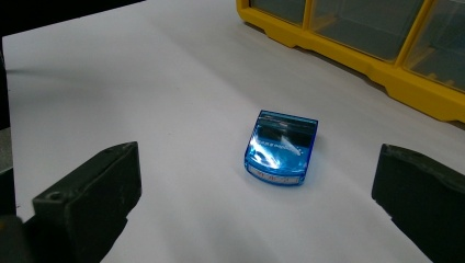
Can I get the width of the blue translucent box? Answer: 46 millimetres
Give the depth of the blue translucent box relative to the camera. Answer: 179 millimetres
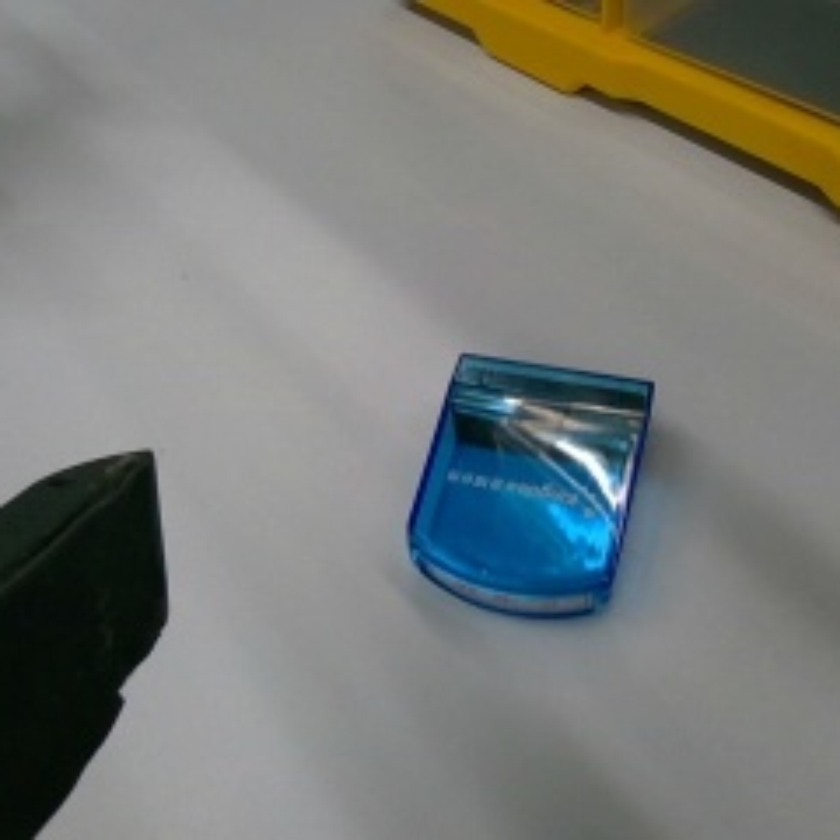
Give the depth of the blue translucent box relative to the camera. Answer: 169 millimetres
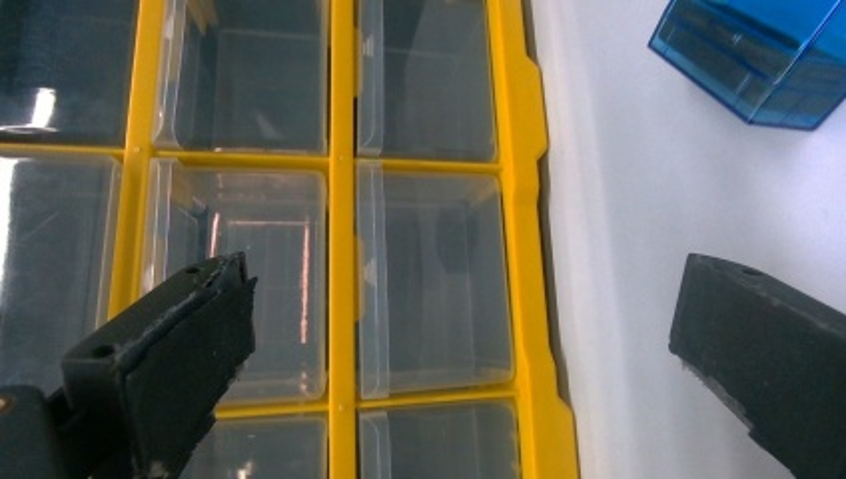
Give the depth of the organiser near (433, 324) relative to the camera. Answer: 220 millimetres
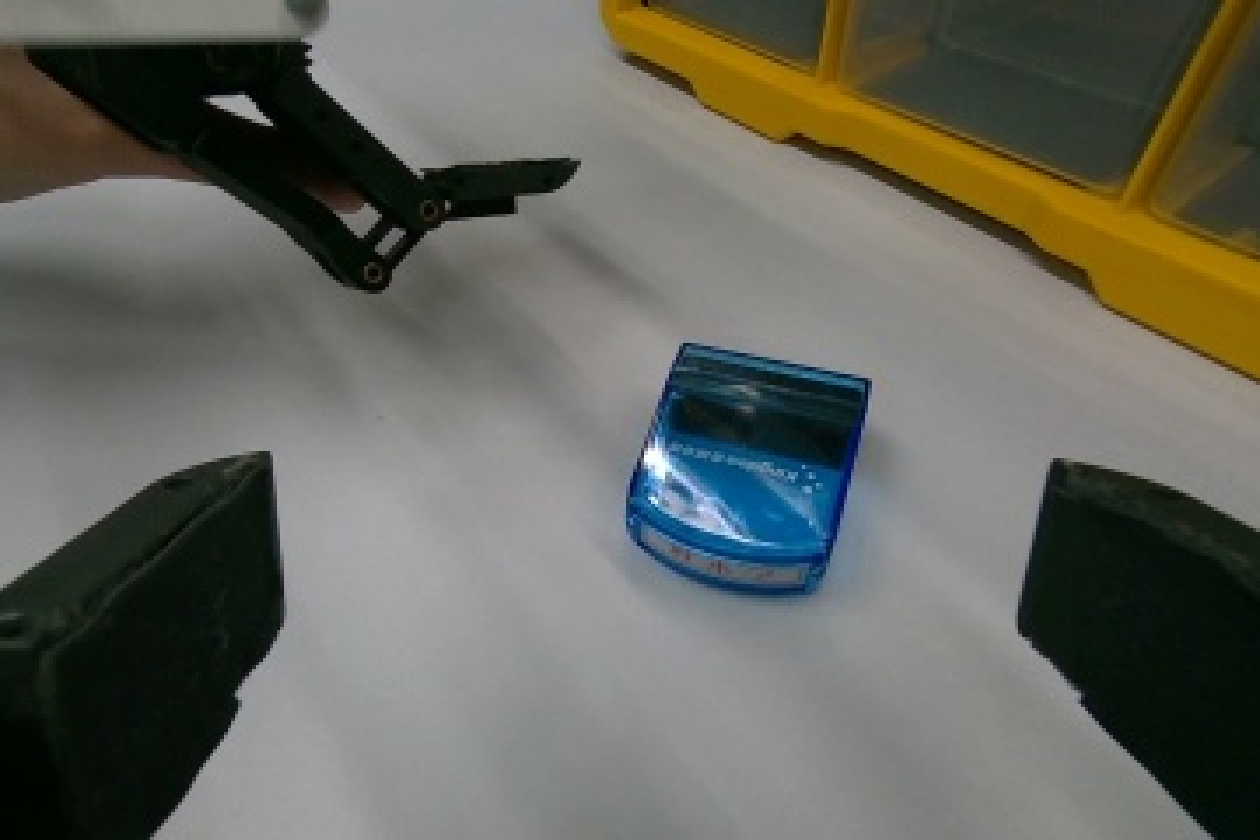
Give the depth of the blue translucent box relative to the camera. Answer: 175 millimetres
